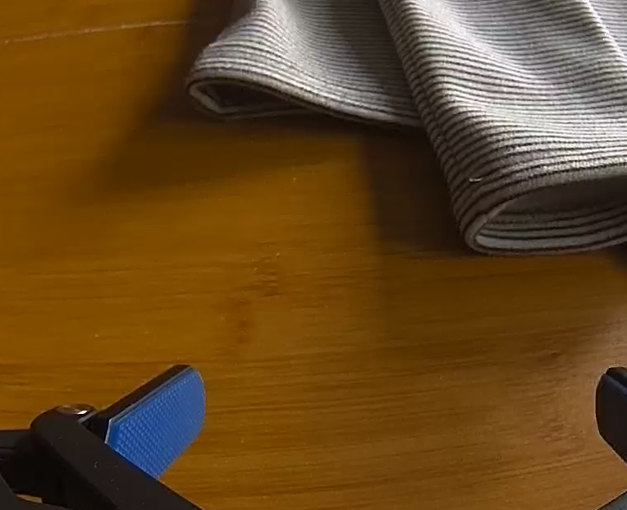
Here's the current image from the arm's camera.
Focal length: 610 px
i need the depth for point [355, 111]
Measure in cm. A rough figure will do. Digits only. 23
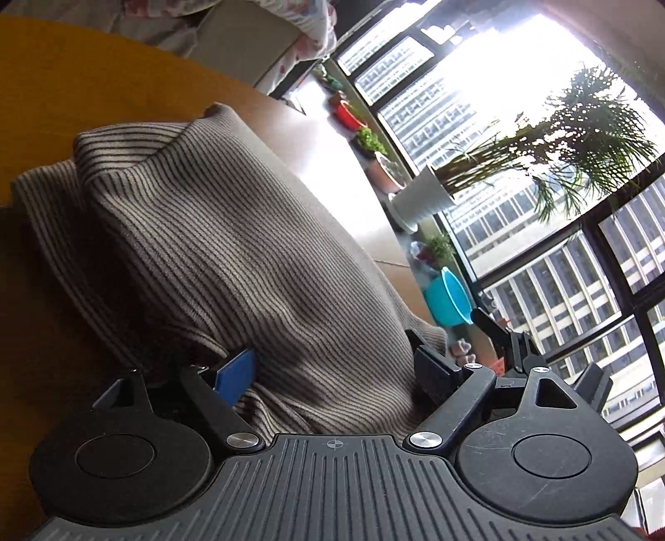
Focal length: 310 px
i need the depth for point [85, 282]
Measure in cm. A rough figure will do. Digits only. 12
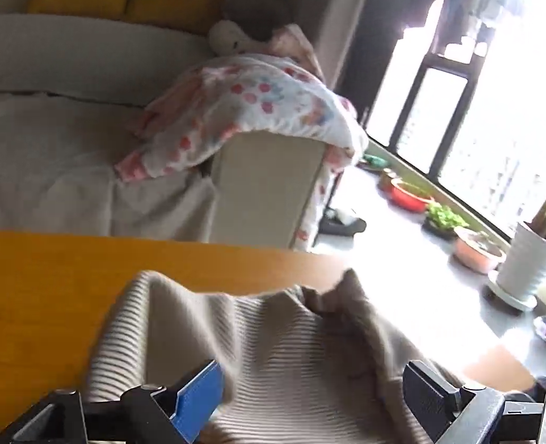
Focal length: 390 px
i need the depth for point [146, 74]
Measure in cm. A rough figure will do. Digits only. 125
